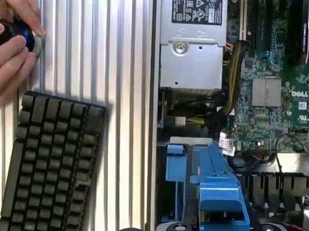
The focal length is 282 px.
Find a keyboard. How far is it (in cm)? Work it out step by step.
Pixel: (40, 184)
Edge pixels: (5, 190), (86, 206)
Size in pixels = √((86 − 5)² + (206 − 190)²) = 83 px
Physical size ≈ 12.1 cm
Depth = focal length × physical size / size in pixels = 282 × 12.1 / 83 = 41.1 cm
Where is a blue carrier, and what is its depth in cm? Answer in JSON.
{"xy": [222, 222], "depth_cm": 11.5}
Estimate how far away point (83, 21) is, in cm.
44.5
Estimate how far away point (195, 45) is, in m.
0.28
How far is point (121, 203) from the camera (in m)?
0.46
